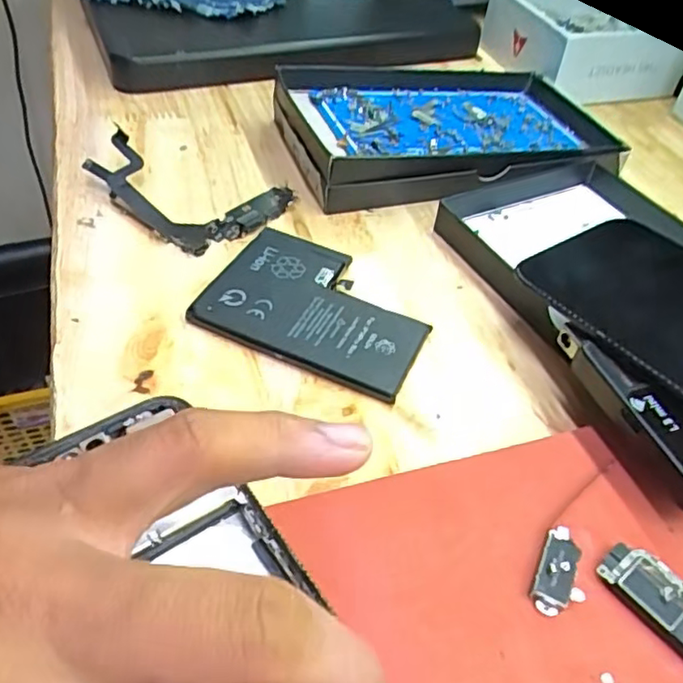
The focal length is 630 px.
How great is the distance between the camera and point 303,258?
27.4 centimetres

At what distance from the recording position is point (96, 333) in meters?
0.24

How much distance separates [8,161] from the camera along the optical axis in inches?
31.40

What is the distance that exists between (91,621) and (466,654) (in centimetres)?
10.8

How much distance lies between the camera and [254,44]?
37.4cm

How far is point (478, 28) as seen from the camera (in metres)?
0.44

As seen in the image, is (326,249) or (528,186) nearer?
(326,249)

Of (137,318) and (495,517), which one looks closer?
(495,517)

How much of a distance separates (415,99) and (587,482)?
0.800ft

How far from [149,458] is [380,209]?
0.713ft

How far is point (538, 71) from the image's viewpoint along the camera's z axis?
1.258ft

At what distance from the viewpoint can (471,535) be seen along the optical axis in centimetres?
19.0

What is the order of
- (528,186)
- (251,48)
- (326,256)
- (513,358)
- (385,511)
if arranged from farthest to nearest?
(251,48) → (528,186) → (326,256) → (513,358) → (385,511)

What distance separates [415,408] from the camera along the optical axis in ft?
0.75

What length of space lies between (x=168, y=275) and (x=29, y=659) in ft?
0.64

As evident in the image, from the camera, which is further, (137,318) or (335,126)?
(335,126)

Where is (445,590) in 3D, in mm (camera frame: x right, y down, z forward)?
(30, 71, 179)

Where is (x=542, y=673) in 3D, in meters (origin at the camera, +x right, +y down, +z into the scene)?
(0.053, 0.087, 0.164)

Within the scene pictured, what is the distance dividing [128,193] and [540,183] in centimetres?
20.1

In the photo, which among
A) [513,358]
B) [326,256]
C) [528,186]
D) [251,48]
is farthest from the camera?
[251,48]

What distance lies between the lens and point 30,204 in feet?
2.69

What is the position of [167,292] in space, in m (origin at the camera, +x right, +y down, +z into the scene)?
(-0.072, -0.020, 0.259)

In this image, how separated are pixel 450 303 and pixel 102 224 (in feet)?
0.54
